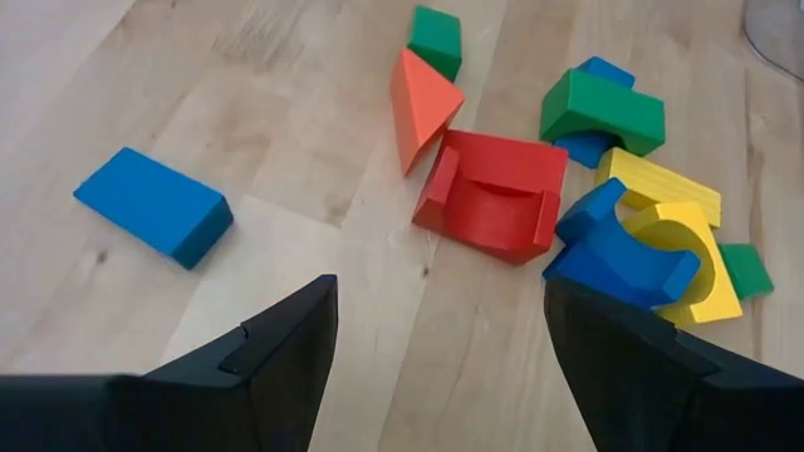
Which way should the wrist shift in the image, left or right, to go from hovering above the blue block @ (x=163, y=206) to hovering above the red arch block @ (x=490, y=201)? right
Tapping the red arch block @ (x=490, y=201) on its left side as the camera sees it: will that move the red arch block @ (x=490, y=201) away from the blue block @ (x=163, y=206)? yes
